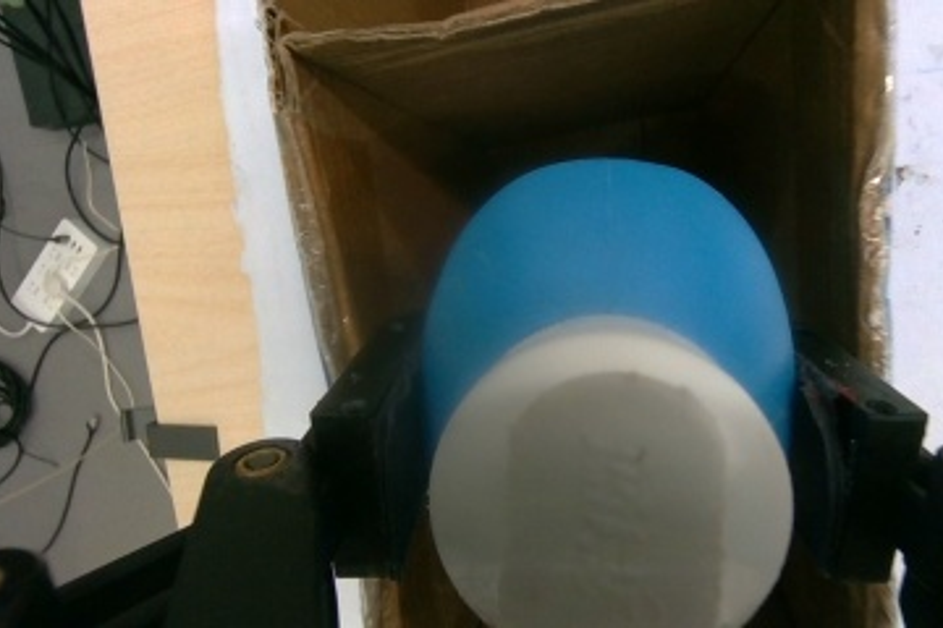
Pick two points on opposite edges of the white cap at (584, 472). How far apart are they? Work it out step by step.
True size ≈ 3.7 cm
Edges: (433, 472), (787, 472)
Size in the image = 787 − 433 = 354 px
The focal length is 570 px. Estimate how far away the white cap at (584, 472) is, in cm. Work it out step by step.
Distance = focal length × true size / size in the image = 570 × 3.7 / 354 = 6.0 cm
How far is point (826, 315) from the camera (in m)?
0.09
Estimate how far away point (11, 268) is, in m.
1.10
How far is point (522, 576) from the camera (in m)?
0.06
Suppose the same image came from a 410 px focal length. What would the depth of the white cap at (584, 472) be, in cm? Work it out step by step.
Distance = focal length × true size / size in the image = 410 × 3.7 / 354 = 4.3 cm
